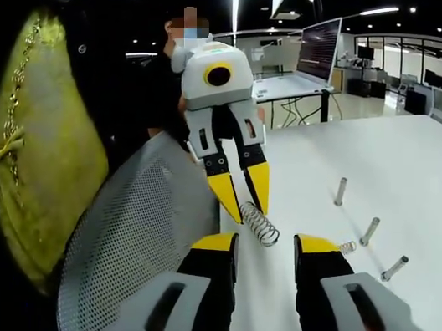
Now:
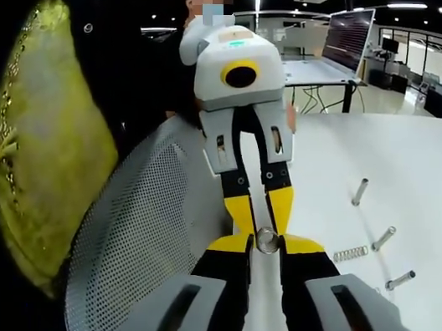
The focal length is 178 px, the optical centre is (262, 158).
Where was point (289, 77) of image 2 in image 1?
[265, 93]
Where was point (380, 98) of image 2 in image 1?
[360, 106]
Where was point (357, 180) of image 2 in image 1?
[337, 181]
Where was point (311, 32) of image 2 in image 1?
[287, 48]
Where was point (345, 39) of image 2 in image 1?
[317, 51]
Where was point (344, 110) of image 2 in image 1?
[322, 120]
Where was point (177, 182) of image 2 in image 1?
[163, 195]
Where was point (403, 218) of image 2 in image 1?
[389, 211]
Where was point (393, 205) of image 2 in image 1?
[376, 200]
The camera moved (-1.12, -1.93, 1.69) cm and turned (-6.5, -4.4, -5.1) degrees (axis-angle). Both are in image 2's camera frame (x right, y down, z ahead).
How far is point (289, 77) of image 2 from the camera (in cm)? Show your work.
In image 1: (265, 93)
Lens distortion: too large to triangulate
Depth ≈ 49.2 cm
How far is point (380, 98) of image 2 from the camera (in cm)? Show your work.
In image 1: (360, 106)
Lens distortion: too large to triangulate
Depth ≈ 297.1 cm
